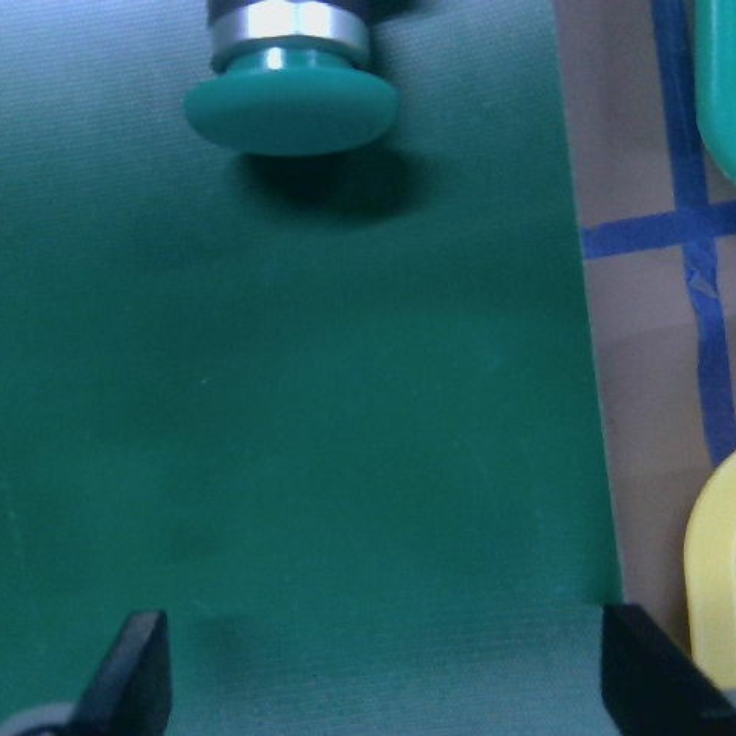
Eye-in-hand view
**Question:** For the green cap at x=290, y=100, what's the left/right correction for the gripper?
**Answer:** Something like 1.8 centimeters to the left.

